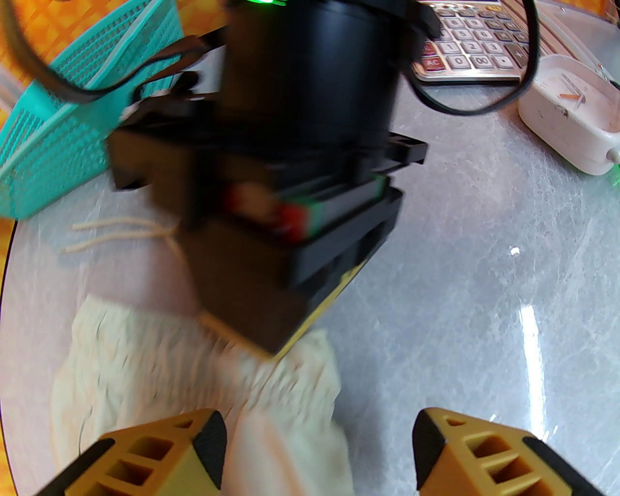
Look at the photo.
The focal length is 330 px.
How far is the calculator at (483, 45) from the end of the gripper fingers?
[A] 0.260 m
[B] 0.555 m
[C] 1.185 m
[A] 0.260 m

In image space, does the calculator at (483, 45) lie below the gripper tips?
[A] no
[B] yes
[A] no

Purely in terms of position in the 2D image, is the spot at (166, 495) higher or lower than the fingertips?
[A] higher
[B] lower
[B] lower

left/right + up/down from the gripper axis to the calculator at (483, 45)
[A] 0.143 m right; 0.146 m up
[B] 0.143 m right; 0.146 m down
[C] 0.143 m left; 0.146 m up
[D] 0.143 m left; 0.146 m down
[A] 0.143 m right; 0.146 m up

